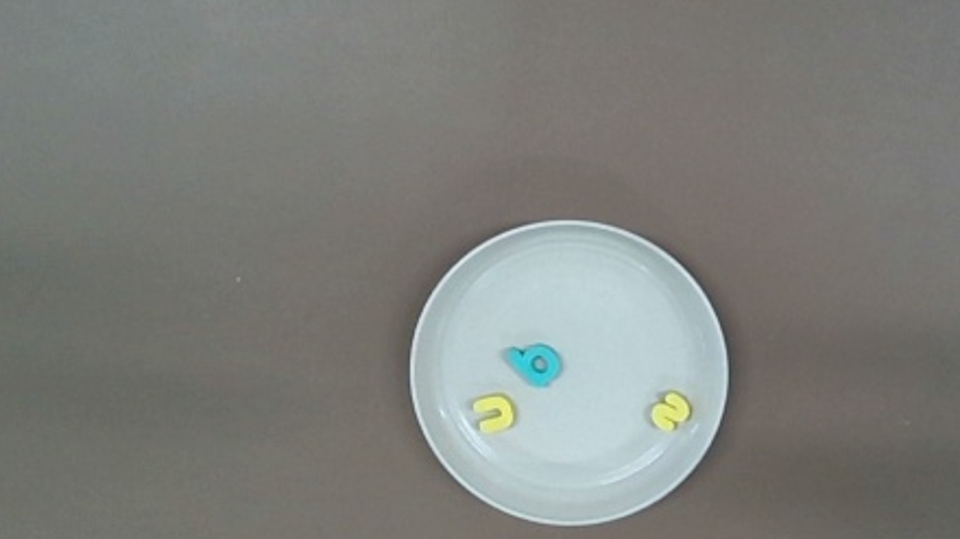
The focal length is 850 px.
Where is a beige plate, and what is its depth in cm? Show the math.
Location: (579, 472)
Edges: (411, 373), (727, 373)
Apparent span = 727 − 411 = 316 px
Physical span ≈ 19.9 cm
Depth = focal length × physical span / apparent span = 850 × 19.9 / 316 = 53.5 cm
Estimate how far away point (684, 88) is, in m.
0.51
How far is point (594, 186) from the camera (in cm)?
52.7
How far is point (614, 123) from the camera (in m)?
0.52
